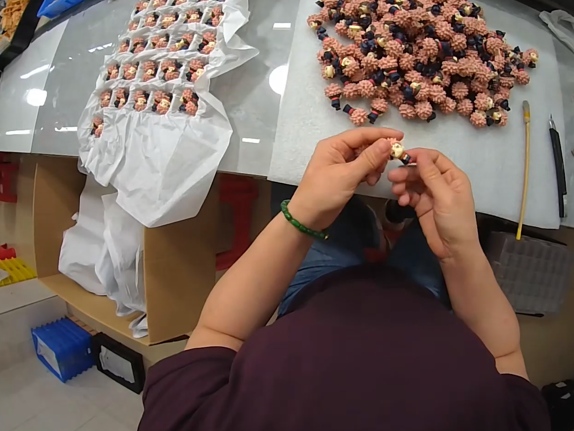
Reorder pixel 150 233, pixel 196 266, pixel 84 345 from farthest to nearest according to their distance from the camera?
pixel 84 345, pixel 196 266, pixel 150 233

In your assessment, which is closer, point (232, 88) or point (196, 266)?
point (232, 88)

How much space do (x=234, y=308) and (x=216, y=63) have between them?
293 millimetres

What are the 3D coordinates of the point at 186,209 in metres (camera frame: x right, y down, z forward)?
(-0.119, -0.006, 0.320)

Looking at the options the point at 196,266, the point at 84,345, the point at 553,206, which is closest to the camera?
the point at 553,206

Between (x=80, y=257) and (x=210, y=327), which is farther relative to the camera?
(x=80, y=257)

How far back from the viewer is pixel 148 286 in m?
0.450

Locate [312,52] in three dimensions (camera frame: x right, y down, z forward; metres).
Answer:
(0.029, -0.205, 0.313)

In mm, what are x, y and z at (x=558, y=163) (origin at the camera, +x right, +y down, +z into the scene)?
(351, -63, 232)

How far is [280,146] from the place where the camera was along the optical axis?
330mm

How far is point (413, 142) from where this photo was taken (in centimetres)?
29.0

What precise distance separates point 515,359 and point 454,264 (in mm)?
163

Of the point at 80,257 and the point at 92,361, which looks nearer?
the point at 80,257

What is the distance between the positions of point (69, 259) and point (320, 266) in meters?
0.604

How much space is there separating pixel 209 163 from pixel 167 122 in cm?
8.9

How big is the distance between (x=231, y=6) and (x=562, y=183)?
490 millimetres

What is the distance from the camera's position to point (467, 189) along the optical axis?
0.760ft

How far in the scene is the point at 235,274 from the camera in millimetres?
294

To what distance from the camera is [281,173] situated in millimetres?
334

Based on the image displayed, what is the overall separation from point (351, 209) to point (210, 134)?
0.384m

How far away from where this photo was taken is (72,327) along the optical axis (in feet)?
4.490

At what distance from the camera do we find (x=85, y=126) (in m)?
0.375

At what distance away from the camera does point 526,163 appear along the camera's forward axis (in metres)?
0.250
